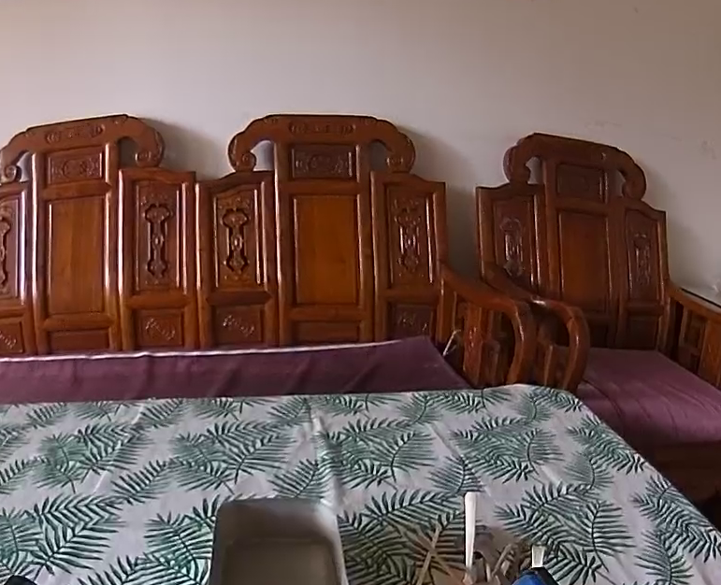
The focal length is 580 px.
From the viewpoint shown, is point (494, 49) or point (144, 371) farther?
point (494, 49)

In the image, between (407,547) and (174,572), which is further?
(407,547)

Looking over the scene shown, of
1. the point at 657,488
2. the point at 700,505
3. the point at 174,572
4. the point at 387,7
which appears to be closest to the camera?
the point at 174,572

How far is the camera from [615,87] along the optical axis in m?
1.74

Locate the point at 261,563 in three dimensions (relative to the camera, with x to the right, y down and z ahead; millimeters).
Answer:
(-97, 272, 526)

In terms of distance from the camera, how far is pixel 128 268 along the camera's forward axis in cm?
151.6

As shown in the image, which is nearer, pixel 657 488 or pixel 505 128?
pixel 657 488

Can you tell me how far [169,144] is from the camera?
156.9 cm

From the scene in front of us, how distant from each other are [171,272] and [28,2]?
100.2 cm

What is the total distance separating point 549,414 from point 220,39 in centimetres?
132.6

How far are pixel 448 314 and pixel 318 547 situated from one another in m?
1.09

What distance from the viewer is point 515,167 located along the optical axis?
1700mm

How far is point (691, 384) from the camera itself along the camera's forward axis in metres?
1.42

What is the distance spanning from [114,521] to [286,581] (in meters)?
0.23

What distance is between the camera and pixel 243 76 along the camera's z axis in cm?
157.0

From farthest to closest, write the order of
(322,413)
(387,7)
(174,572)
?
(387,7), (322,413), (174,572)

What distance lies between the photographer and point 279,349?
1520 millimetres

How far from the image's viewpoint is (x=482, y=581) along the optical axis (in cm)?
50.8

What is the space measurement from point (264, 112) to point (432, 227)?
58.0 cm

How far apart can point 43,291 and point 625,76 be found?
1.97m

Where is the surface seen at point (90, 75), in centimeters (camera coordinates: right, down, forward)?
(-75.4, -68.1, 148.7)

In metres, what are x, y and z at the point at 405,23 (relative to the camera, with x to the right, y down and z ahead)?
(0.156, -0.818, 1.607)

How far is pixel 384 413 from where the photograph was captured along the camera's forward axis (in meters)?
0.91
